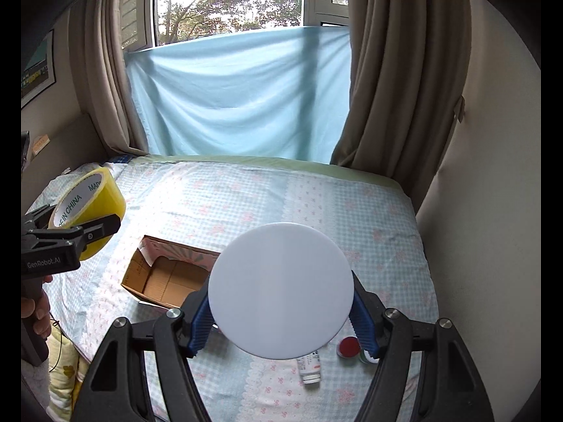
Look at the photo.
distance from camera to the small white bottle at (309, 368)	34 cm
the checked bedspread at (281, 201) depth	70 cm
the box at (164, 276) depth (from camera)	51 cm
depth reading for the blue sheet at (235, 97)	86 cm
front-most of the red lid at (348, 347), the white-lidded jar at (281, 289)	the white-lidded jar
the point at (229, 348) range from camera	41 cm
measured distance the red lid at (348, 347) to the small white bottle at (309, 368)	10 cm
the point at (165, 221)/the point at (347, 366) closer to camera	the point at (347, 366)
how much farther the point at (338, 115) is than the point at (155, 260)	31 cm
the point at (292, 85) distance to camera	78 cm
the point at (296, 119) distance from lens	91 cm
